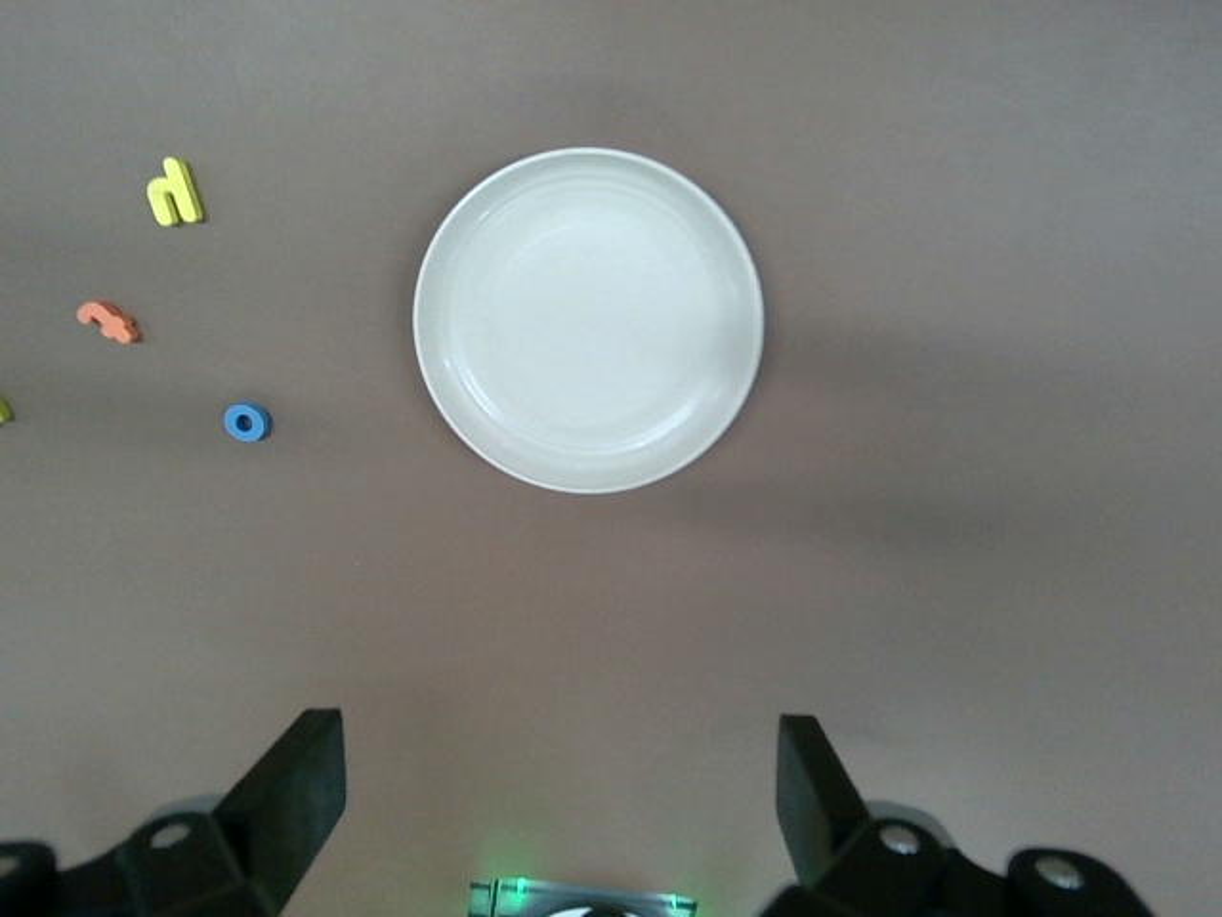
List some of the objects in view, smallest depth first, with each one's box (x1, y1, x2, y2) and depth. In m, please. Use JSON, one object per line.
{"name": "yellow letter h", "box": [147, 157, 204, 227], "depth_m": 0.415}
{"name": "white plate", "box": [414, 149, 764, 493], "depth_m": 0.437}
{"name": "blue ring", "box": [223, 403, 271, 443], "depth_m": 0.461}

